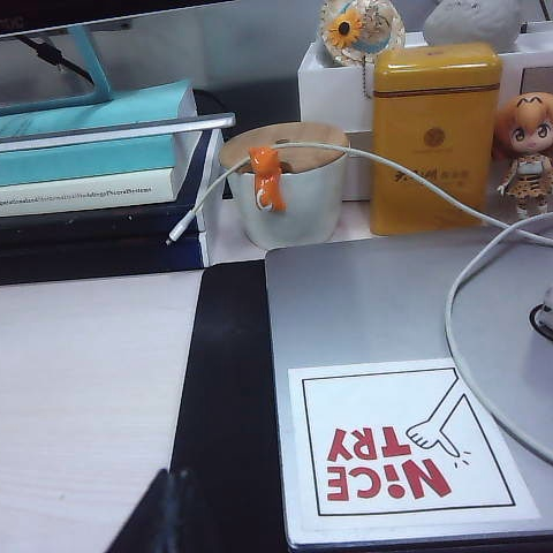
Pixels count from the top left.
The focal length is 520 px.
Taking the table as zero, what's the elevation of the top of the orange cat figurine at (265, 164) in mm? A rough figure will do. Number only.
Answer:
93
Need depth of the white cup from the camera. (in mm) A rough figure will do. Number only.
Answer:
400
